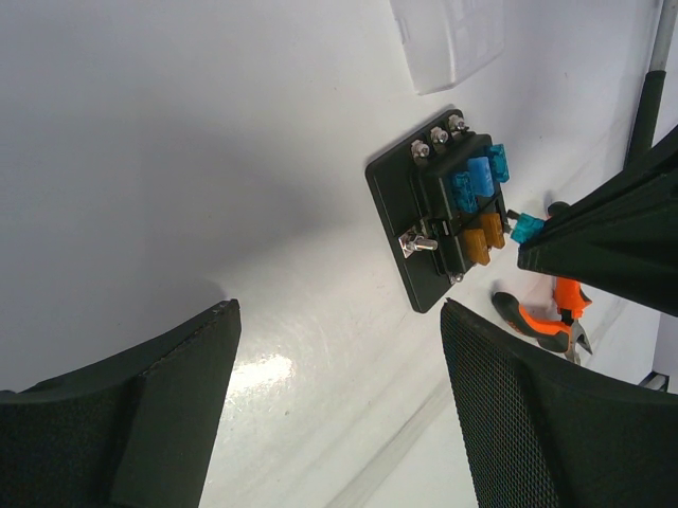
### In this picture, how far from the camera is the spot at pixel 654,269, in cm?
~18.3 cm

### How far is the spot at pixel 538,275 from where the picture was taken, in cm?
~30.3 cm

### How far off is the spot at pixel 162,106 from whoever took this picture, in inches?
~5.0 in

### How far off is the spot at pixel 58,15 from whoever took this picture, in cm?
~10.9 cm

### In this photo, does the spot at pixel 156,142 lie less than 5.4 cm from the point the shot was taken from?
no

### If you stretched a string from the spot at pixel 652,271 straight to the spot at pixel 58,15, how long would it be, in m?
~0.238 m

